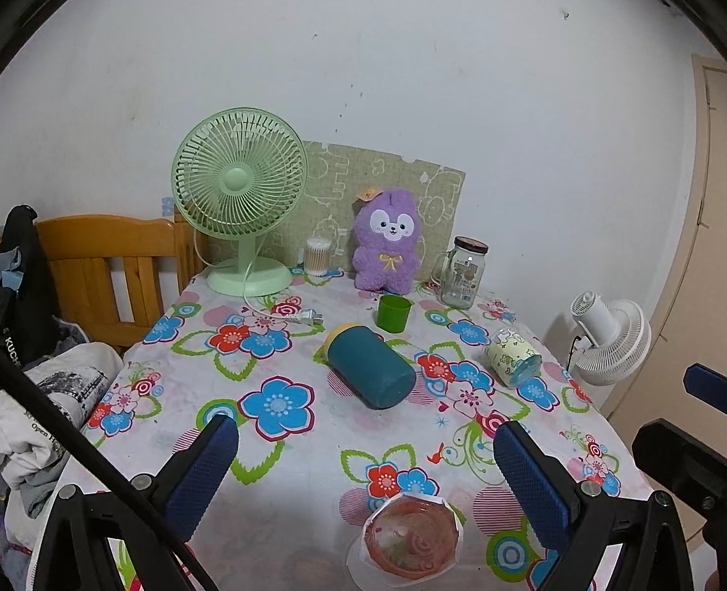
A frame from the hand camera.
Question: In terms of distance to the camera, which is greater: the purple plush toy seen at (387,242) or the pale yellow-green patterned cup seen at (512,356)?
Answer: purple plush toy

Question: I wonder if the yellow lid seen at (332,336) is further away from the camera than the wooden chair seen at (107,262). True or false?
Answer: false

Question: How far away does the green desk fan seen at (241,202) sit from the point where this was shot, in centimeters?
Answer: 41.9

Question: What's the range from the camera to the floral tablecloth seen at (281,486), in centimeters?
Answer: 21.8

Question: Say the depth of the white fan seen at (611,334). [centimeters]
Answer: 65.1

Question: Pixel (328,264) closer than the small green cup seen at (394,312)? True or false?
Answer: false

